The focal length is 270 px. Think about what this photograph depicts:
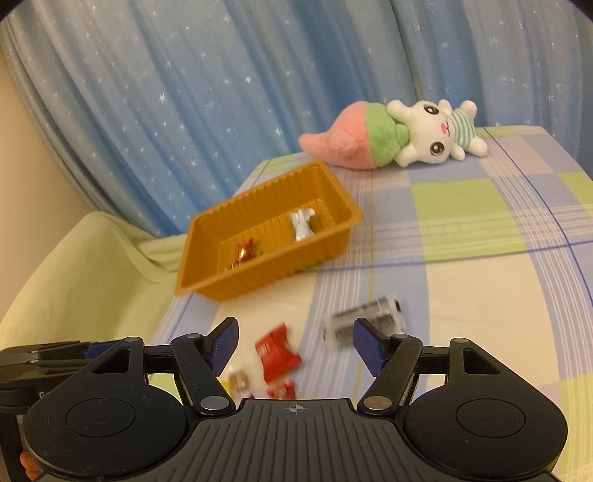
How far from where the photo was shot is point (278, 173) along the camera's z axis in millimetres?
681

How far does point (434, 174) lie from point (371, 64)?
309 mm

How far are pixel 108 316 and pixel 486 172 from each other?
1.416 m

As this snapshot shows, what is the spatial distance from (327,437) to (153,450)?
0.114 ft

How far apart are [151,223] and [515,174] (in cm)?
136.1

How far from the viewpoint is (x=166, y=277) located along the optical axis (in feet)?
3.903

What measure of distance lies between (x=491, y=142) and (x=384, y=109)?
25.4 centimetres

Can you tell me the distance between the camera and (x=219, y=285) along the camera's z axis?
1.226ft

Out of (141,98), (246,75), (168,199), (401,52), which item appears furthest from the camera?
(168,199)

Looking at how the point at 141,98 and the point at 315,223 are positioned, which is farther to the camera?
the point at 141,98

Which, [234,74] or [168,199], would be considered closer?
[234,74]

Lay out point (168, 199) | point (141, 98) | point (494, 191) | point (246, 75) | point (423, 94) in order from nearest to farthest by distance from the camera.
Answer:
1. point (494, 191)
2. point (423, 94)
3. point (246, 75)
4. point (141, 98)
5. point (168, 199)

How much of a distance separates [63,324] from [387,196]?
1242 millimetres

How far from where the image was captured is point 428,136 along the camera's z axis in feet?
1.381

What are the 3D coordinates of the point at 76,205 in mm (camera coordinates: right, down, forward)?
(-1164, -272, 1119)

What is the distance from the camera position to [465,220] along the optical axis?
1.128 ft

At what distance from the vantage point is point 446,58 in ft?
1.615

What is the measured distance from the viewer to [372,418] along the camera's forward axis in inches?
2.13

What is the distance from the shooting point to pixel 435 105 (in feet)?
1.361

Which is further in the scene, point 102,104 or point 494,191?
point 102,104

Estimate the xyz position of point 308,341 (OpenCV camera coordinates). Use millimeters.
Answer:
(14, 100, 316)

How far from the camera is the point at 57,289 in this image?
0.828 metres

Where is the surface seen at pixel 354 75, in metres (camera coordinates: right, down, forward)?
(0.164, -0.506, 0.643)
